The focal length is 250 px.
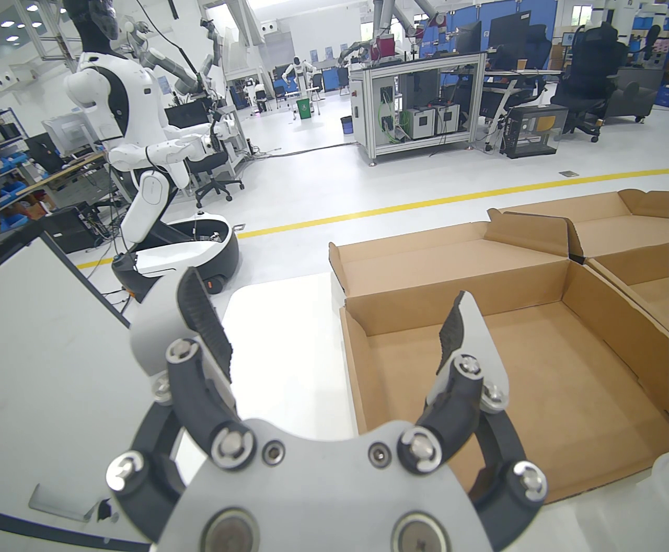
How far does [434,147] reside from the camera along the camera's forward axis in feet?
9.42

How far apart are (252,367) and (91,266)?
106.91 inches

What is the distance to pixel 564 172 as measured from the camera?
78.43 inches

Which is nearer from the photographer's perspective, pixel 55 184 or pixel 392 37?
pixel 392 37

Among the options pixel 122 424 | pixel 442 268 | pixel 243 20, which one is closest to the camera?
pixel 442 268

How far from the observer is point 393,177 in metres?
2.44

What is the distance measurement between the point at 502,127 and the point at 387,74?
133.0cm

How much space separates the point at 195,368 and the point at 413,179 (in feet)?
8.54

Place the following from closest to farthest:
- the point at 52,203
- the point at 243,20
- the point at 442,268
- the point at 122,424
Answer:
1. the point at 442,268
2. the point at 122,424
3. the point at 52,203
4. the point at 243,20

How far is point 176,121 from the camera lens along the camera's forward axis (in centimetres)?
247.1

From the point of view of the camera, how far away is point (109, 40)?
3.154 feet

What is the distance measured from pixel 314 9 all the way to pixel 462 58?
4.38m

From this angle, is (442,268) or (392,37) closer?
(442,268)

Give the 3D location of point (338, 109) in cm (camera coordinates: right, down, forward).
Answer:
(26.0, -352.5, 508.7)

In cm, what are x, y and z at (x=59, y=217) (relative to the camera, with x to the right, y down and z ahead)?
(-263.0, -61.7, 229.5)

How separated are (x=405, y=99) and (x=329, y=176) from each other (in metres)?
1.23

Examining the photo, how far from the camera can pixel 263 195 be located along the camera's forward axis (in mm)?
2696

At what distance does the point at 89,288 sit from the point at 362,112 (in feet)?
9.37

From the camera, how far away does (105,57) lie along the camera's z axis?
0.95m

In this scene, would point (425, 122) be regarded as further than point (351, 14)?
No

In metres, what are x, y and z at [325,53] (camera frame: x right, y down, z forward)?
(-0.001, -4.755, 5.031)

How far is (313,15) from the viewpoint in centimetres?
467.2

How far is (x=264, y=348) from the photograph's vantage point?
15.03 inches
